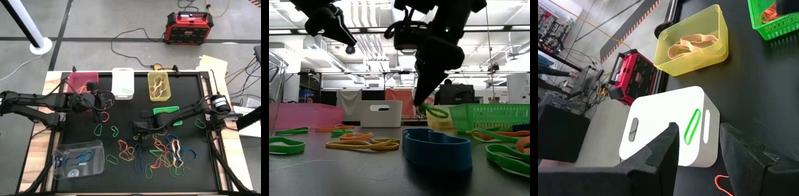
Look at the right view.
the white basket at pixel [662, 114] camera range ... 17.2 in
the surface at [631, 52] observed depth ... 70.2 in
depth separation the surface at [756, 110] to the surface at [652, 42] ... 80.8 in
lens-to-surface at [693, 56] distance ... 15.7 in
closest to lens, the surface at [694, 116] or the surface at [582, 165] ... The surface at [694, 116]
